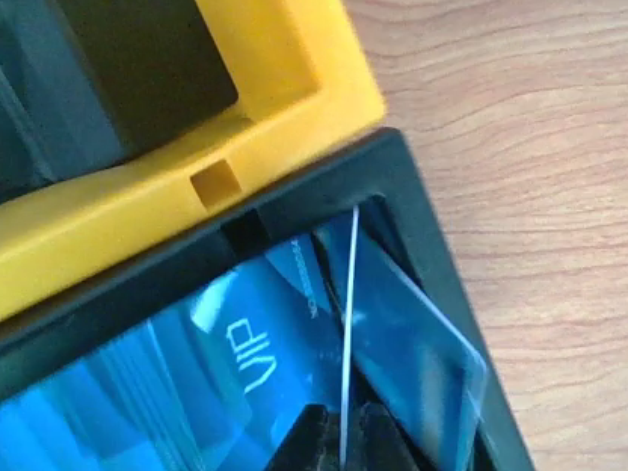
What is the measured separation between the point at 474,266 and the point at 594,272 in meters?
0.06

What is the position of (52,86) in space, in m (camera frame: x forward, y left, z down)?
(0.159, 0.070, -0.040)

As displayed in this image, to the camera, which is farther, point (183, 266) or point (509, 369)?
point (509, 369)

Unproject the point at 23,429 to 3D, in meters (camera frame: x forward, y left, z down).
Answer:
(0.157, 0.076, 0.051)

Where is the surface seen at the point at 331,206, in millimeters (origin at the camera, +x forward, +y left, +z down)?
(107, -3, -5)

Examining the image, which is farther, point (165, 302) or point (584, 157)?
point (584, 157)

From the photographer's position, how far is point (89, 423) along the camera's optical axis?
0.16 metres

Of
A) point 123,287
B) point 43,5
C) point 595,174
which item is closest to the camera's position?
point 123,287

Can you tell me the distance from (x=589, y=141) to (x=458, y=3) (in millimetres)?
74

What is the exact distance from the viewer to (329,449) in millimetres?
77

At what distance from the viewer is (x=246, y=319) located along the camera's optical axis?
171 mm

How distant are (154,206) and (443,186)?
12.6cm

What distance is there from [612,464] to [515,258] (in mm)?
111

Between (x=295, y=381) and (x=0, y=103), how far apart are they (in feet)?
0.37

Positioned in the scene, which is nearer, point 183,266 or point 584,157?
point 183,266

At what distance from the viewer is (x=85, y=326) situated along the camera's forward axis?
9.7 centimetres

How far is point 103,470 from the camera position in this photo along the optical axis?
0.541 feet

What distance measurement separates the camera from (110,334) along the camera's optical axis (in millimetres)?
99

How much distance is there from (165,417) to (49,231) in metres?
0.09

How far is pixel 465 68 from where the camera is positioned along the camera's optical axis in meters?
0.20

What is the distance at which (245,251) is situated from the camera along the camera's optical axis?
104mm

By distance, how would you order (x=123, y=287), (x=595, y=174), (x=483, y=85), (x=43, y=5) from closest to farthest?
(x=123, y=287) < (x=43, y=5) < (x=483, y=85) < (x=595, y=174)

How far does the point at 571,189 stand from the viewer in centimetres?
21.9
